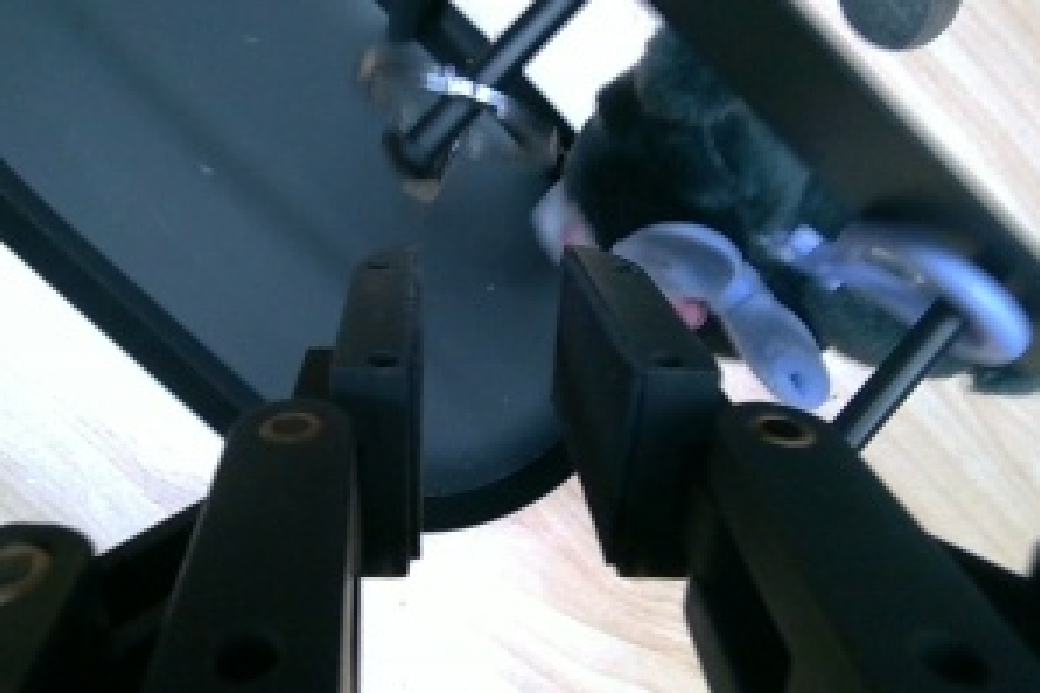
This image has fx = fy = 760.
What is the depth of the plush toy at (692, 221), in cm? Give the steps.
Physical span ≈ 6.5 cm
Edge pixels: (592, 121), (819, 348)
Span in the image = √((819 - 592)² + (348 - 121)²) = 321 px
Depth = focal length · physical span / span in the image = 760 · 6.5 / 321 = 15.4 cm
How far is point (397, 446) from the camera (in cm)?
7.7
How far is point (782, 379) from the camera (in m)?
0.142
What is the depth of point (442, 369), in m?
0.283
